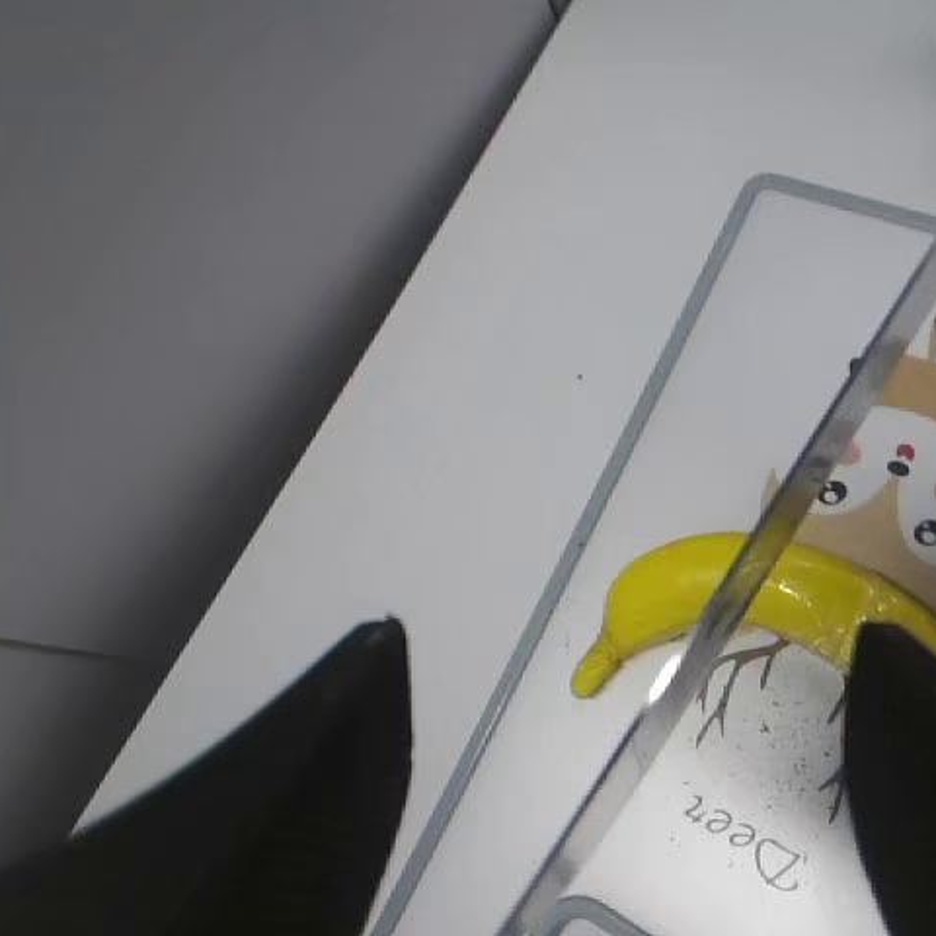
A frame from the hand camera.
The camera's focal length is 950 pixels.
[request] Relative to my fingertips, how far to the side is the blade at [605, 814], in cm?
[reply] Left 0.5 centimeters.
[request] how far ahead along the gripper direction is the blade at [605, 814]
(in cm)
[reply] Around 18.8 centimeters.
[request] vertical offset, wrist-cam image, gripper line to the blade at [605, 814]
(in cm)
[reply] Down 18.5 centimeters.
